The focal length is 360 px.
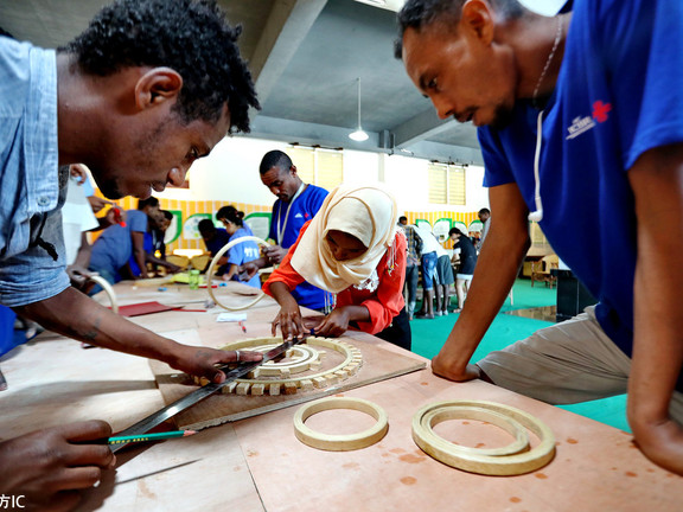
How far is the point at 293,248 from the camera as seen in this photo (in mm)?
2571

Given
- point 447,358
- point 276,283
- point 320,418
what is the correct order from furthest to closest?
1. point 276,283
2. point 447,358
3. point 320,418

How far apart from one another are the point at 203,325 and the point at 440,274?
668 centimetres

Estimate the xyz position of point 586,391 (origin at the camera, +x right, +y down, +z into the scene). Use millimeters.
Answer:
(908, 504, 1342)

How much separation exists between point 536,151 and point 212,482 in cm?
119

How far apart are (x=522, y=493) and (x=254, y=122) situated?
10.3 meters

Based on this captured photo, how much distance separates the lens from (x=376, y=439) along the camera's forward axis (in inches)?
34.2

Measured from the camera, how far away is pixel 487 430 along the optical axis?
0.94 meters

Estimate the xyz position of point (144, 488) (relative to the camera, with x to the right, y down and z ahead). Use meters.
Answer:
(-0.40, 0.47, 0.72)

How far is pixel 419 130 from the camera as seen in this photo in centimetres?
1056

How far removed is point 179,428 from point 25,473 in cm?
34

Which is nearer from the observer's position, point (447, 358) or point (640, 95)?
point (640, 95)

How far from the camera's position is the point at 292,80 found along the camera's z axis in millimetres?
8098

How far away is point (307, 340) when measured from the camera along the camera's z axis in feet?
5.68

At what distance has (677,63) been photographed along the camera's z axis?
0.65m

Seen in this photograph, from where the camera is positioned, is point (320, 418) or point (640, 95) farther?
point (320, 418)

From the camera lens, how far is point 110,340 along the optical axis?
1267 millimetres

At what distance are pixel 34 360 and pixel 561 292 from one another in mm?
6890

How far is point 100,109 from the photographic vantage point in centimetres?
77

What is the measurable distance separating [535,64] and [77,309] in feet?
5.39

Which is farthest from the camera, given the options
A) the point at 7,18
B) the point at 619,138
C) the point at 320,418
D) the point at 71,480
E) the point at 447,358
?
the point at 7,18

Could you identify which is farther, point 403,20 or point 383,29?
point 383,29

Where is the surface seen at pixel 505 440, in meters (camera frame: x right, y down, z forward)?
(0.41, 0.46, 0.90)
